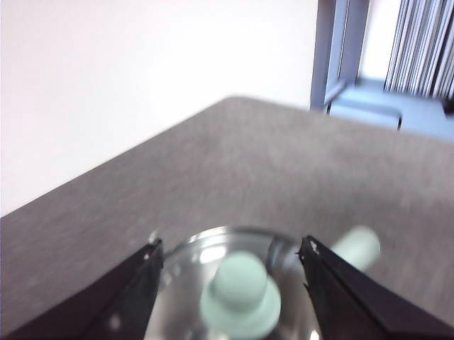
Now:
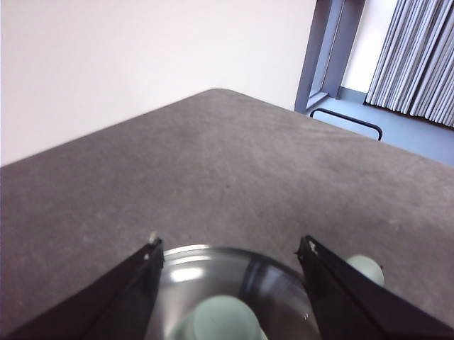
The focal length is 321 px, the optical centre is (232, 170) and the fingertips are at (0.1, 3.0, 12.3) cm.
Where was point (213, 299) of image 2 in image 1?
[233, 258]
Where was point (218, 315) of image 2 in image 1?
[237, 268]
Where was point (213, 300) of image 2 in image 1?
[234, 259]
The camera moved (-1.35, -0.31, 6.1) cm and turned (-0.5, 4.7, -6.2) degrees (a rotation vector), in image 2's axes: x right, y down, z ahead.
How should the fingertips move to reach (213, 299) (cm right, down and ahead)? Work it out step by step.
In image 1: (233, 258)
Lens distortion: small
Without the rotation = (233, 258) rotated by (0.5, -4.7, 6.2) degrees = (197, 254)
Disparity in y = 254 − 299 = -45 px
Pixels from centre = 254 − 170 = 84 px
Depth = (focal length × move down − pixels from centre × move ahead) ÷ disparity = (321 × (-0.31) − 84 × 6.1) ÷ (-45) = (-99.51 − 512.4) ÷ (-45) = -611.91 ÷ (-45) = 13.6 cm
Right of the camera = (x − centre x) × depth ÷ focal length = (213 − 232) × 13.6 ÷ 321 = -0.8 cm
Down from the camera = (y − centre y) × depth ÷ focal length = (299 − 170) × 13.6 ÷ 321 = 5.5 cm
From the fingertips = (right, down, depth) − fingertips = (-0.8, 5.5, 13.6) − (0.1, 3.0, 12.3) = (-0.9, 2.5, 1.3) cm
Between the fingers? no
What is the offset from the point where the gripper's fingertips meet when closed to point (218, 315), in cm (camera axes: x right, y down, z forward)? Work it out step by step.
In image 1: (237, 268)
Lens distortion: small
Without the rotation = (237, 268) rotated by (0.5, -4.7, 6.2) degrees = (200, 264)
Disparity in y = 264 − 315 = -51 px
Pixels from centre = 264 − 170 = 94 px
Depth = (focal length × move down − pixels from centre × move ahead) ÷ disparity = (321 × (-0.31) − 94 × 6.1) ÷ (-51) = (-99.51 − 573.4) ÷ (-51) = -672.91 ÷ (-51) = 13.2 cm
Right of the camera = (x − centre x) × depth ÷ focal length = (218 − 232) × 13.2 ÷ 321 = -0.6 cm
Down from the camera = (y − centre y) × depth ÷ focal length = (315 − 170) × 13.2 ÷ 321 = 6.0 cm
From the fingertips = (right, down, depth) − fingertips = (-0.6, 6.0, 13.2) − (0.1, 3.0, 12.3) = (-0.7, 3.0, 0.9) cm
Between the fingers? no
